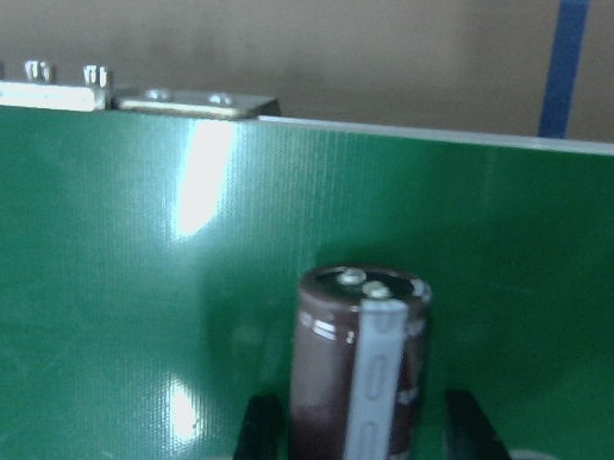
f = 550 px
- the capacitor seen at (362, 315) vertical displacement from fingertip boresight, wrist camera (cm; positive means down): -4.4
